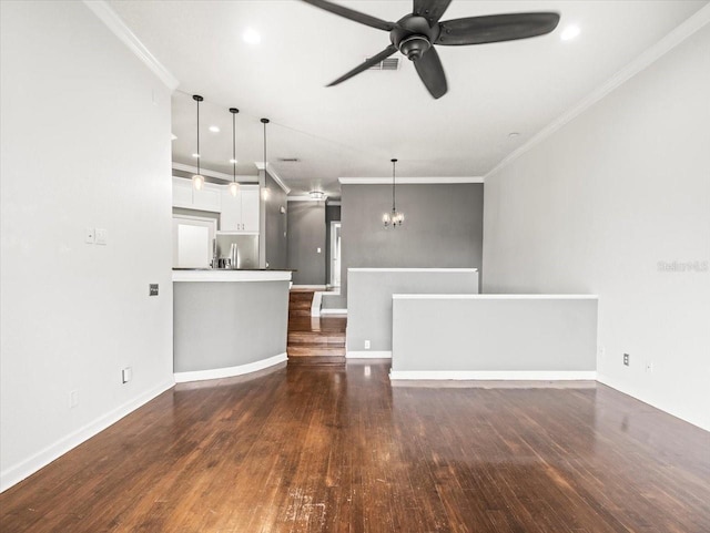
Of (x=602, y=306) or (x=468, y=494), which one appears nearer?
(x=468, y=494)

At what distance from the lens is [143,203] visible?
10.6ft

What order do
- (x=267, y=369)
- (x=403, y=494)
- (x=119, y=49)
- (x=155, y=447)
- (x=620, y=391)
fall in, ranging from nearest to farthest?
(x=403, y=494), (x=155, y=447), (x=119, y=49), (x=620, y=391), (x=267, y=369)

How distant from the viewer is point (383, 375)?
4160mm

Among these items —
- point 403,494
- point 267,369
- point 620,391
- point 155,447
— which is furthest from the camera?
point 267,369

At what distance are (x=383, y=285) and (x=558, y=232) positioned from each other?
2.45m

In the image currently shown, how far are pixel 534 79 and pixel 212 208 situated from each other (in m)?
5.85

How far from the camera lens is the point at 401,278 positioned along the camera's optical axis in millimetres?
5047

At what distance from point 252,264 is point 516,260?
5065mm

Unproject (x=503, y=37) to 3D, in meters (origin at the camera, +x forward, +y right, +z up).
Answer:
(2.06, 0.88, 1.37)

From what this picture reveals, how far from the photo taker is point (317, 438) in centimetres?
257

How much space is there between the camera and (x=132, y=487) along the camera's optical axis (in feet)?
6.45

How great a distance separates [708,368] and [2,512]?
15.2 ft

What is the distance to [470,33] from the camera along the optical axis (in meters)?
2.04

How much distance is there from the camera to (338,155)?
615 centimetres

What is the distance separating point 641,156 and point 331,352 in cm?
420

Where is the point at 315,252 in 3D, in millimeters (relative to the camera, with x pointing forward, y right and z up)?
(9977, -1136, 416)

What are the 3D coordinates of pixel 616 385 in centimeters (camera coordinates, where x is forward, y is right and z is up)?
(362, 274, -124)

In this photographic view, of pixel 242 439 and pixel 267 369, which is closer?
pixel 242 439

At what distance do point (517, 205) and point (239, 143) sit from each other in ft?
15.6

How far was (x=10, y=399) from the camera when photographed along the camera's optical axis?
1962 millimetres

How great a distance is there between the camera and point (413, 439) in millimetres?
2551

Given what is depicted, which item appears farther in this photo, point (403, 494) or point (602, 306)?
point (602, 306)
